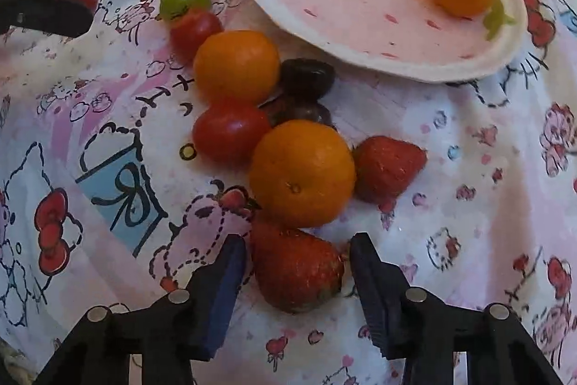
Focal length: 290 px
Operator: What does the orange fruit at pixel (303, 172) measure across? Round it. Reply in plain English.
Robot: That'd be about 0.04 m.
Operator: Please tell me the depth of the strawberry at pixel (388, 164) as seen from the camera. Round it. Reply in plain English.
Robot: I'd estimate 0.12 m.
Operator: Tell me the distance from the camera to the plate at pixel (370, 11). Round it. Reply in plain English.
Robot: 0.16 m from the camera.
